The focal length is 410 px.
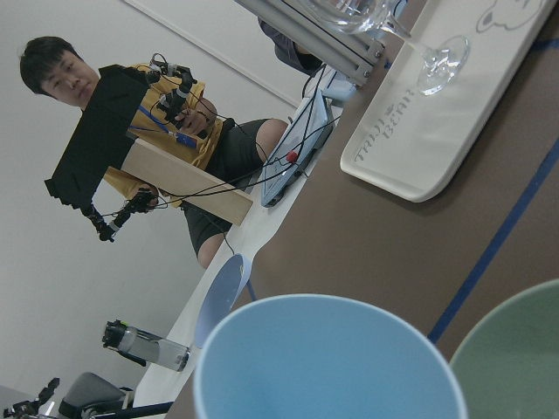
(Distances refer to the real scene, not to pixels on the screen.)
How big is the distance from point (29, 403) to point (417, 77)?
981mm

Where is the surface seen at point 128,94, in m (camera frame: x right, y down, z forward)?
(-0.415, -0.322, 1.114)

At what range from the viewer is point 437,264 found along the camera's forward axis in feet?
1.094

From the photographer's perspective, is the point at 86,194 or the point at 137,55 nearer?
the point at 86,194

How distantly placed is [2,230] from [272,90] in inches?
68.15

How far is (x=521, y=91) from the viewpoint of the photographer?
336 mm

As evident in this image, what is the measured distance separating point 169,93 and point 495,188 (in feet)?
3.668

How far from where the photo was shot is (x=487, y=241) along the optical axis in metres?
0.300

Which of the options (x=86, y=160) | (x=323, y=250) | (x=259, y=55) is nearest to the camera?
(x=323, y=250)

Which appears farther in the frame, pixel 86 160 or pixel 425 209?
pixel 86 160

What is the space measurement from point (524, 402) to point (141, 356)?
1.016 m

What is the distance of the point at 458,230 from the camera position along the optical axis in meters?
0.330

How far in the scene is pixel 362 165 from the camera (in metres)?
0.517

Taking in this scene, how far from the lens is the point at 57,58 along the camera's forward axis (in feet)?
4.790

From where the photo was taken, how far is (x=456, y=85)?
41.6 cm

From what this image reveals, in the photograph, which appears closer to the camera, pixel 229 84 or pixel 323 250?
pixel 323 250

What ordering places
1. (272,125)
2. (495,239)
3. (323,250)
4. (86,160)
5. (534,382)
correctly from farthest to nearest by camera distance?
(272,125) > (86,160) > (323,250) > (495,239) > (534,382)

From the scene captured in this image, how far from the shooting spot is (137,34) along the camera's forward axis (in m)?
2.208

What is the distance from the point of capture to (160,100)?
127.8 centimetres

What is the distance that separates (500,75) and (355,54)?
11.01 inches

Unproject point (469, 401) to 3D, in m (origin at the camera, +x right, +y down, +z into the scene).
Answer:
(0.100, 0.100, 0.213)

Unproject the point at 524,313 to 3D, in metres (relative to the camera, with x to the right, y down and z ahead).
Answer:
(0.121, 0.050, 0.200)

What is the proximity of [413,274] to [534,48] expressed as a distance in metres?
0.218
